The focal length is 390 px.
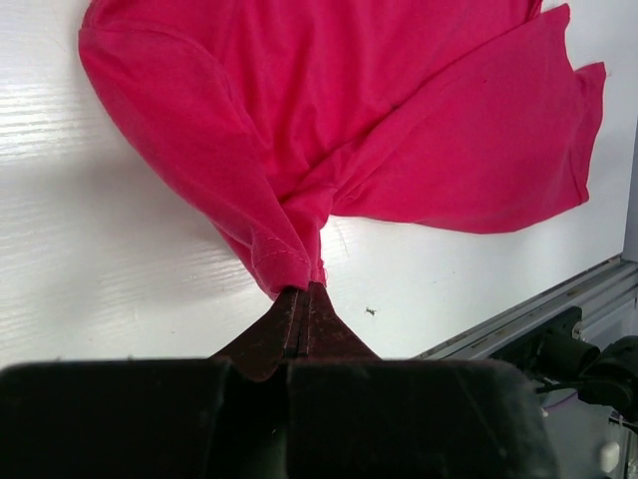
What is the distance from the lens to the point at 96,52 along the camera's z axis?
21.2 cm

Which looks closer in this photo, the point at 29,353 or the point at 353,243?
the point at 29,353

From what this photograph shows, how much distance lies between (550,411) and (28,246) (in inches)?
26.88

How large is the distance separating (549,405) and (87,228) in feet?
2.131

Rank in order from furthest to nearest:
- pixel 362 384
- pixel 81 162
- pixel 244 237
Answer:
pixel 81 162 → pixel 244 237 → pixel 362 384

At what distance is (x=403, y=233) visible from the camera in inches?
14.70

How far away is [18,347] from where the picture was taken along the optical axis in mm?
227

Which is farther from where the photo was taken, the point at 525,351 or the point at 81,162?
the point at 525,351

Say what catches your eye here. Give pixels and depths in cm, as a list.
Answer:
- fabric (330, 131): 30.4 cm

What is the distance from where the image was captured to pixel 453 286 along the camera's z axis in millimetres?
427

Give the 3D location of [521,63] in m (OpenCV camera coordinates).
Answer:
(0.210, -0.191, 0.405)

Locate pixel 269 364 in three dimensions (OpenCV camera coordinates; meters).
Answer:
(-0.010, 0.022, 0.072)

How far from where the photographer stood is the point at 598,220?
1.904ft

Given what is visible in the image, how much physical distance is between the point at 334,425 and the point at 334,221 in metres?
0.300

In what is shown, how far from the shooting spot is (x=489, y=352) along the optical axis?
0.477 metres

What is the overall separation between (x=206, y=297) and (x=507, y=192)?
0.344 metres

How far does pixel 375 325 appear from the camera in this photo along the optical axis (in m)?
0.376

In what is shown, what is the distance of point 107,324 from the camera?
0.820ft
